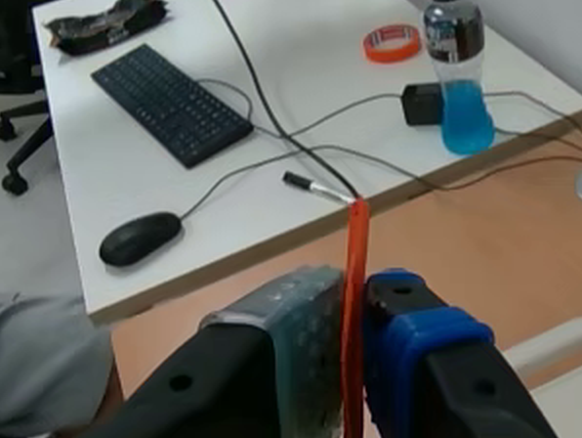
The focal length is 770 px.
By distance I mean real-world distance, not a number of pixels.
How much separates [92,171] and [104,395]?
36.3cm

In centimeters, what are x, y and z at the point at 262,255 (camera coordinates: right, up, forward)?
(-3.2, -4.6, 96.0)

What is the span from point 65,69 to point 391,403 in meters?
1.49

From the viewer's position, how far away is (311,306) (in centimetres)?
11.4

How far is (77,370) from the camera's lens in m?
1.23

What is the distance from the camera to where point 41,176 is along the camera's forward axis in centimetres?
278.7

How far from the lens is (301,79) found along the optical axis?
1.25 meters

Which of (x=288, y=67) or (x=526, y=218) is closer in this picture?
(x=526, y=218)

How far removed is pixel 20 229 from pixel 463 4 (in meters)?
2.00

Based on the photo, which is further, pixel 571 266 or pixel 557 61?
pixel 557 61

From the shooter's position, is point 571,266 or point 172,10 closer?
point 571,266

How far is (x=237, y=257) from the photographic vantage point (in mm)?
957

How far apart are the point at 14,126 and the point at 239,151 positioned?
2.18 metres

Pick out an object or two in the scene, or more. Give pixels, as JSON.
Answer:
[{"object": "handle", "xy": [354, 382]}]

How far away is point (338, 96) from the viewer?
1181 mm

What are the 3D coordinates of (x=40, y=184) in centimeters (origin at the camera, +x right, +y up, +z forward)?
(-82.6, 10.7, 275.5)

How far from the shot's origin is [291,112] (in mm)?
1180

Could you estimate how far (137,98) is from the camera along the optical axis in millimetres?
1316
